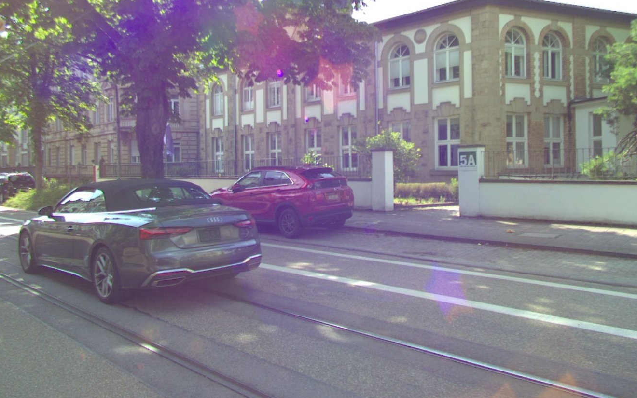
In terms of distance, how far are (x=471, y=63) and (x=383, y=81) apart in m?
4.37

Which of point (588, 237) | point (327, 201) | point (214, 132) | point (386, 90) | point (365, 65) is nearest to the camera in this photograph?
point (588, 237)

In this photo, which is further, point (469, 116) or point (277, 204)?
point (469, 116)

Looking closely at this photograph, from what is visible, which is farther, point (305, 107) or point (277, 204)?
point (305, 107)

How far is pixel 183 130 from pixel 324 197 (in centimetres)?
3262

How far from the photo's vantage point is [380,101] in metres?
22.3

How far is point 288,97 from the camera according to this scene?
1038 inches

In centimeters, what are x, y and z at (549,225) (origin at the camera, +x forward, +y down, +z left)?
(1121, 59, -542)

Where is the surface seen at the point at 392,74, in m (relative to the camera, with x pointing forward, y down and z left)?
(22.08, -5.66, -3.44)

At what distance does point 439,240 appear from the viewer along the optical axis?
10.4 meters

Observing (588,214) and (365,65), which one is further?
(365,65)

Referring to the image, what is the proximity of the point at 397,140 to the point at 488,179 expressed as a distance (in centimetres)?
386

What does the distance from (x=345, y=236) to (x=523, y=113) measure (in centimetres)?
1230

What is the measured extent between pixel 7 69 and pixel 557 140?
26966 mm

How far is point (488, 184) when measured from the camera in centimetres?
1267

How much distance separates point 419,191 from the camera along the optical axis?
1781 centimetres

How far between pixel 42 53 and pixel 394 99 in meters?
17.4

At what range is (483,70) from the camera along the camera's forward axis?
1862 centimetres

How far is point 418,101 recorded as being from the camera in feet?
68.5

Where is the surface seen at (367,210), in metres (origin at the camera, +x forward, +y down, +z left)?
(15.52, 0.36, -1.59)

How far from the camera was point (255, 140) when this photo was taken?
28.7m

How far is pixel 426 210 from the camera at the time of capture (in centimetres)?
1521

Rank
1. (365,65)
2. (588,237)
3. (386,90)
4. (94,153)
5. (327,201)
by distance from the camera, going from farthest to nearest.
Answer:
1. (94,153)
2. (386,90)
3. (365,65)
4. (327,201)
5. (588,237)
